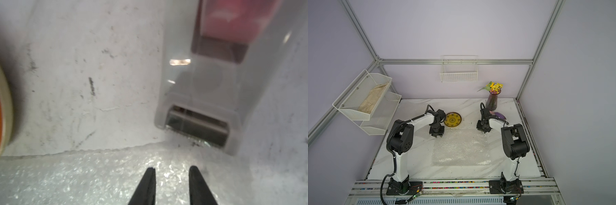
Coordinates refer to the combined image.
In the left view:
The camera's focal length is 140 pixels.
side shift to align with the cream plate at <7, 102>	Left: 6.5 in
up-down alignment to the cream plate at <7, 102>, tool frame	Up: 0.8 in
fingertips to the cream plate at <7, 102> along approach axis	2.3 in
